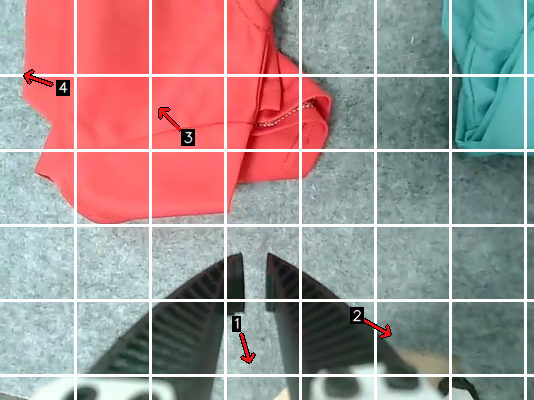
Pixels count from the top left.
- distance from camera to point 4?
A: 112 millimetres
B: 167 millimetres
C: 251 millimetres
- C
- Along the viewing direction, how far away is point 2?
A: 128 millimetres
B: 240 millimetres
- B
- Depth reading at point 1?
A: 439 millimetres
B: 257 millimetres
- B
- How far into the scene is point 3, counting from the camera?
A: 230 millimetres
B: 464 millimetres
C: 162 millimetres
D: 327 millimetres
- A
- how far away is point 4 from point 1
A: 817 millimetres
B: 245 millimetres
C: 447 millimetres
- B
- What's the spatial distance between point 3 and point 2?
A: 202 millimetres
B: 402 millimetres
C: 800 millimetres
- A
